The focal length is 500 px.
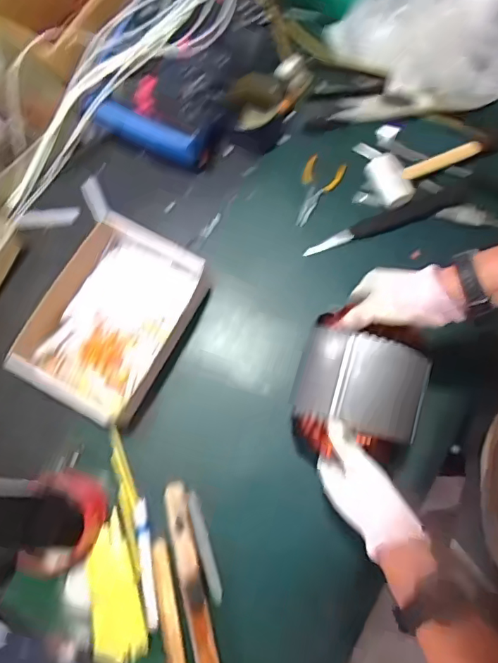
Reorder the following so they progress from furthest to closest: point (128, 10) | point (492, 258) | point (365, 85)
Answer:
1. point (365, 85)
2. point (128, 10)
3. point (492, 258)

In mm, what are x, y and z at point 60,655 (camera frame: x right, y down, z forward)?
(-223, 384, 639)

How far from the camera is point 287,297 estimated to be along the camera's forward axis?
810mm

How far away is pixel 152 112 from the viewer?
730 millimetres

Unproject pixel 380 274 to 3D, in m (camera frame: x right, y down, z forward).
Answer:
(0.148, -0.064, 0.555)

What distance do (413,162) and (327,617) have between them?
0.72 m

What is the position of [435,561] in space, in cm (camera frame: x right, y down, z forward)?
(16.7, 20.4, 46.4)

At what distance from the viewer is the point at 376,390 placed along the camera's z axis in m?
0.61

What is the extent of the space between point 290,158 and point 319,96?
0.384ft

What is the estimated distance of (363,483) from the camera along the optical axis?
1.644 feet

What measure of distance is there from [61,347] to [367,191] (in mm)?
520

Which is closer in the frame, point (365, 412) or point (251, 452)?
point (365, 412)

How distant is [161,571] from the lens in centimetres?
67.3

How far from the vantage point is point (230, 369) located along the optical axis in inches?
32.63

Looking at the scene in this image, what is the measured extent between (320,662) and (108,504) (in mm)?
373

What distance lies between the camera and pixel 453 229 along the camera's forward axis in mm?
774

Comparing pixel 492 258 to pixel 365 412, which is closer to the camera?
pixel 492 258

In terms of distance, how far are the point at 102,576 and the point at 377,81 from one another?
832 mm

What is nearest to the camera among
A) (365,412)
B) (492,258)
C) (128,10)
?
(492,258)

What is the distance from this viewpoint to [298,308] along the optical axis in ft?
2.68

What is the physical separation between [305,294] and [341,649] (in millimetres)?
518

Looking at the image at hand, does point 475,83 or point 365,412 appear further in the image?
point 475,83

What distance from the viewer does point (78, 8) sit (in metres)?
0.85
